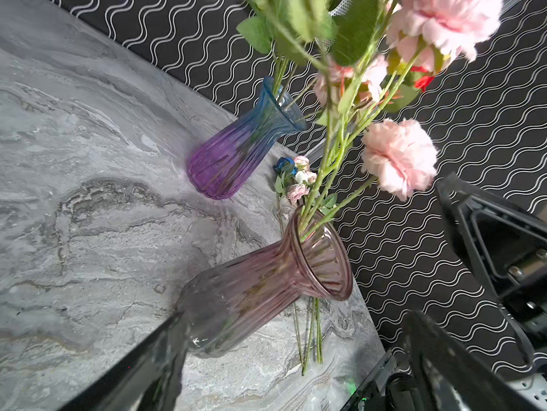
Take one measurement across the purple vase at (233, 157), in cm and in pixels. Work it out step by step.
Physical size ≈ 22.8 cm
Edge pixels: (201, 192), (291, 96)
Size in the image = √((291 − 201)² + (192 − 96)²) = 132 px
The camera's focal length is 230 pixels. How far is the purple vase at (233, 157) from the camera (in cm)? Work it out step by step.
Distance = focal length × physical size ÷ size in the image = 230 × 22.8 ÷ 132 = 39.7 cm
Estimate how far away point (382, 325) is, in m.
0.731
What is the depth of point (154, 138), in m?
0.412
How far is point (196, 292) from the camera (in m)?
0.277
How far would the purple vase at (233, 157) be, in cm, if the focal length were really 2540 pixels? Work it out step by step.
Distance = focal length × physical size ÷ size in the image = 2540 × 22.8 ÷ 132 = 438.7 cm
